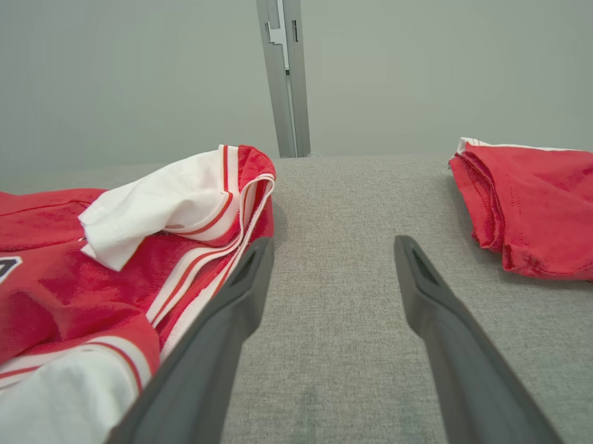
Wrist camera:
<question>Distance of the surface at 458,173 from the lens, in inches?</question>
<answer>10.5 in</answer>
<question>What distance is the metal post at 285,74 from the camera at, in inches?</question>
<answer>24.1 in</answer>
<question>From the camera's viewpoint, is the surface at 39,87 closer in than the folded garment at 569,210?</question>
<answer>no</answer>
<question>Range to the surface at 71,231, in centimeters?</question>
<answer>24.4 cm</answer>
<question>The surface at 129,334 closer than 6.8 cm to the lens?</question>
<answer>no</answer>
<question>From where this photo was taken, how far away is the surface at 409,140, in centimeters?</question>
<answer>65.9 cm</answer>
